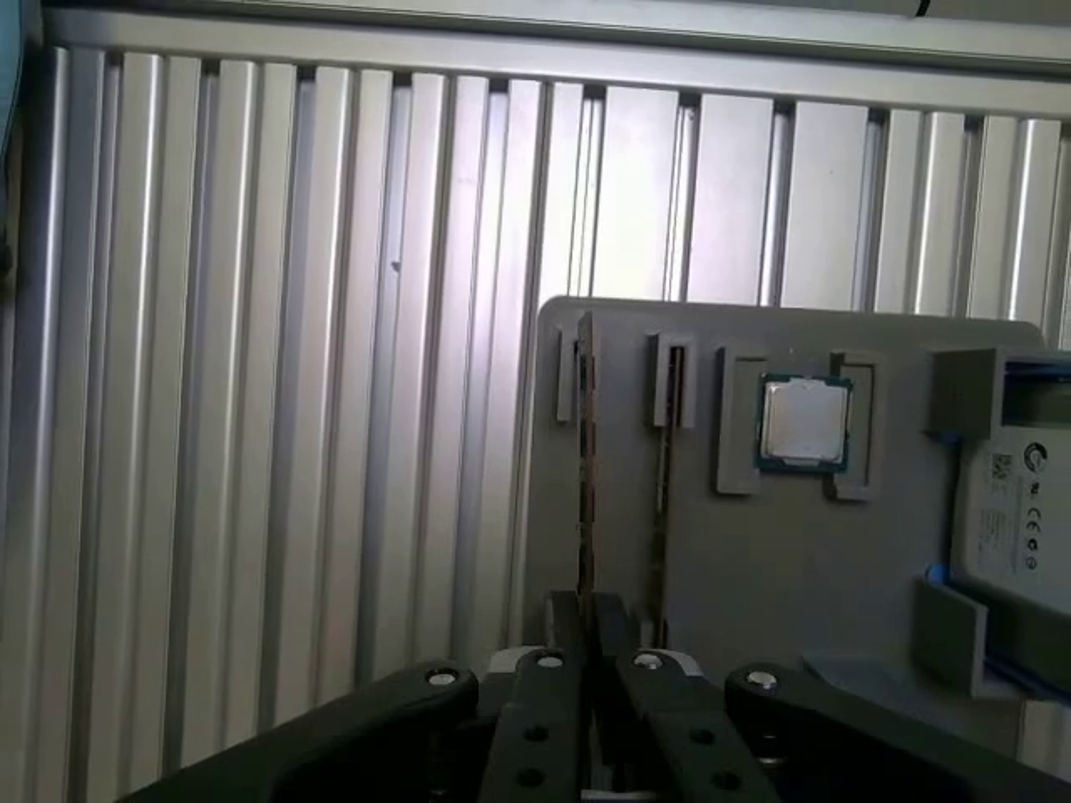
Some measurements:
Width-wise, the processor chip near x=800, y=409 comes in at 0.03 m.
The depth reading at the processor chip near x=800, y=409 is 0.26 m.
